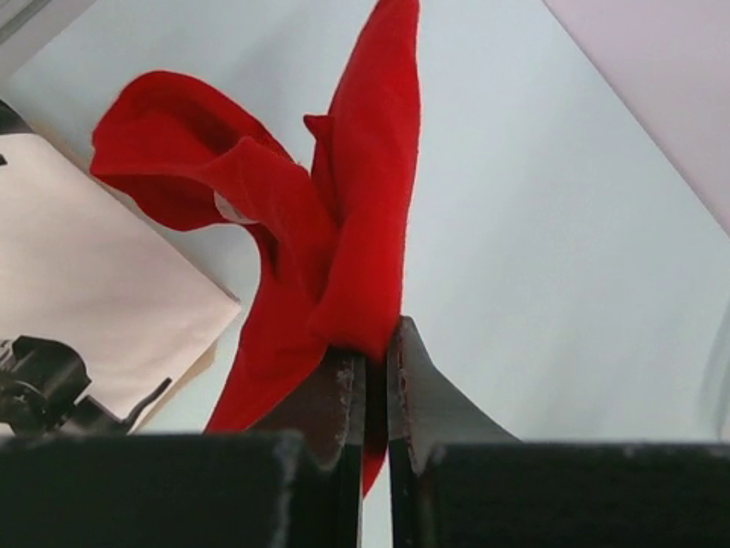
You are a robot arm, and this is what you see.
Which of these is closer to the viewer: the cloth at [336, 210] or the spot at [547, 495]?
From the camera's viewpoint, the closer of the cloth at [336, 210] and the spot at [547, 495] is the spot at [547, 495].
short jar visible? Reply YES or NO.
NO.
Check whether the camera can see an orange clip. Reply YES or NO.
NO.
